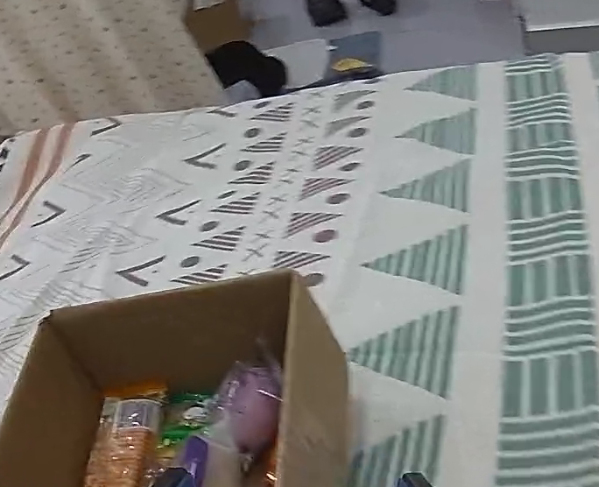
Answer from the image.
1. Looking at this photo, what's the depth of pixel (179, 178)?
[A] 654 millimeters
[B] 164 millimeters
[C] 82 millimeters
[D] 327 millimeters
A
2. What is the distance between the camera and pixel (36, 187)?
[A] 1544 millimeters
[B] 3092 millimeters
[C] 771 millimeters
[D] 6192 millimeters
C
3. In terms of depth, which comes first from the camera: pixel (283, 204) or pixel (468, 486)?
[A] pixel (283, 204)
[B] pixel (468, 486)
B
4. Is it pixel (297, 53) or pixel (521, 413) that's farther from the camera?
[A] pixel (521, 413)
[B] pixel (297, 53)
B
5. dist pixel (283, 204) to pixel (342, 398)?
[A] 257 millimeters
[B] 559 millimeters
A
